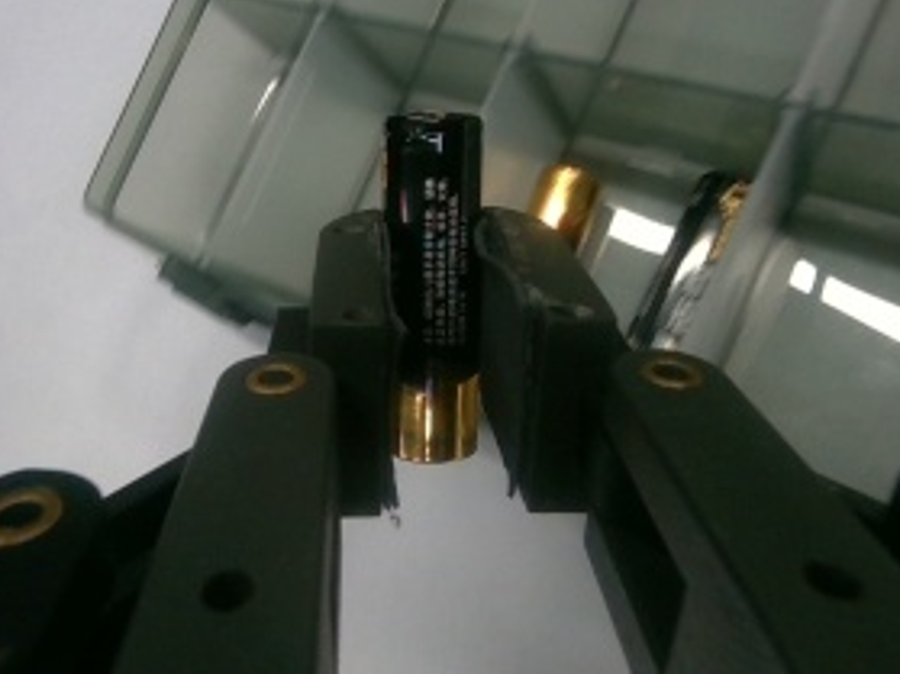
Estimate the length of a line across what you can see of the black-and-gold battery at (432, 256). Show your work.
Actual size ≈ 4.8 cm
Edges: (432, 114), (432, 459)
Size in the image = 459 − 114 = 345 px
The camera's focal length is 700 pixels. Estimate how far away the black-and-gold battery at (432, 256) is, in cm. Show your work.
Distance = focal length × actual size ÷ size in the image = 700 × 4.8 ÷ 345 = 9.7 cm
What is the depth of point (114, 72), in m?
0.257
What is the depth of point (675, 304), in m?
0.134
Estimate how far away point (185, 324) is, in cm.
21.1
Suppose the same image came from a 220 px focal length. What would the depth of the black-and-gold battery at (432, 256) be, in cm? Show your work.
Distance = focal length × actual size ÷ size in the image = 220 × 4.8 ÷ 345 = 3.1 cm
